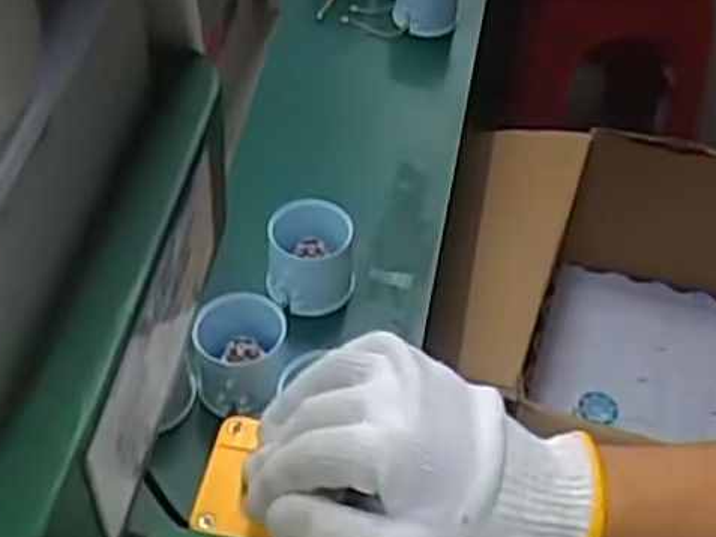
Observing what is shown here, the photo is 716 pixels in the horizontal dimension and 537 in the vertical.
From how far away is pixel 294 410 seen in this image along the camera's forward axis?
465mm

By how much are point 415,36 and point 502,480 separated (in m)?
0.530

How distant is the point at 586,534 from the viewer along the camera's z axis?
17.59 inches

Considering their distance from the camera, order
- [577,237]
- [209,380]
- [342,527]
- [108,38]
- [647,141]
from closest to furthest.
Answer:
[108,38] < [342,527] < [209,380] < [647,141] < [577,237]

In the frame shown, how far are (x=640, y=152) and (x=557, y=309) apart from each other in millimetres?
253

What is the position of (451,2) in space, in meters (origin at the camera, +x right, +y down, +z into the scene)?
(0.082, -0.234, 0.865)

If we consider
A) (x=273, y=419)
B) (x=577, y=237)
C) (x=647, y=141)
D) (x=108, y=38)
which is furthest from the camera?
(x=577, y=237)

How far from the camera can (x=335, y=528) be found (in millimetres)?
422

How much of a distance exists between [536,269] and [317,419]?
3.669 feet

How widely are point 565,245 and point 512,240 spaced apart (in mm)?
91

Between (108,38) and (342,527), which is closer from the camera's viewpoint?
(108,38)

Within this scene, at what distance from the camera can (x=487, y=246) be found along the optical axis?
1.482 m

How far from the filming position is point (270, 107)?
1.240 meters

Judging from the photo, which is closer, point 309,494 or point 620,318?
point 309,494

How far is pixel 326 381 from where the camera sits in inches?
18.24

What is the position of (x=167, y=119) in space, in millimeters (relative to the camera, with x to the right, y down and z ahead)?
(-40, -32, 213)

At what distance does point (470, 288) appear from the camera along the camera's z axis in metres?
1.535

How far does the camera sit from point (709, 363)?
132.3 cm

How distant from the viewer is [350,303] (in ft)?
2.094

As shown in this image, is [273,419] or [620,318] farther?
[620,318]

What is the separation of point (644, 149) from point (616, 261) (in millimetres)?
225

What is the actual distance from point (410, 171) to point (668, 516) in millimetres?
358

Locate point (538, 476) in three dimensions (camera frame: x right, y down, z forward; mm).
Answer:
(82, 95, 453)
